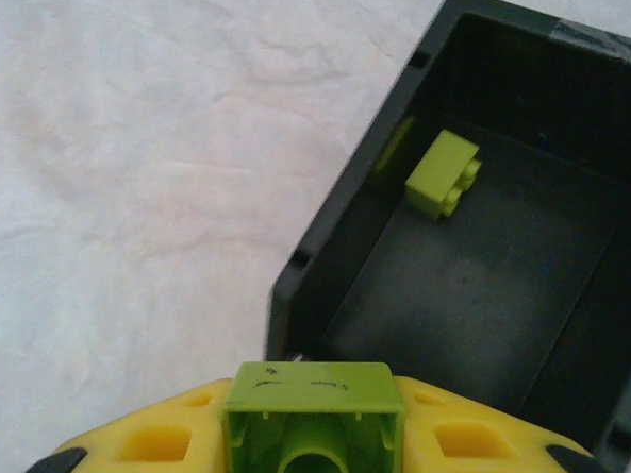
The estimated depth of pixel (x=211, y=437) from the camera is 7 centimetres.
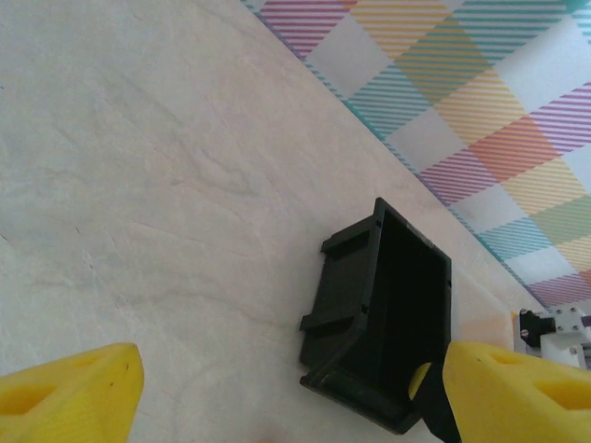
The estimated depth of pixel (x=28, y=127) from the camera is 26 centimetres.
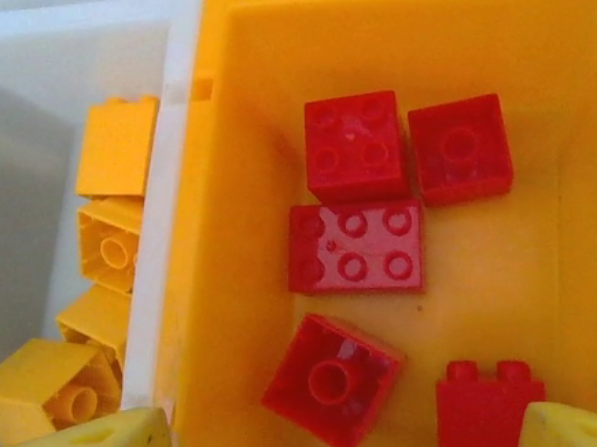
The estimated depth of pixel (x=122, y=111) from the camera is 22 centimetres.
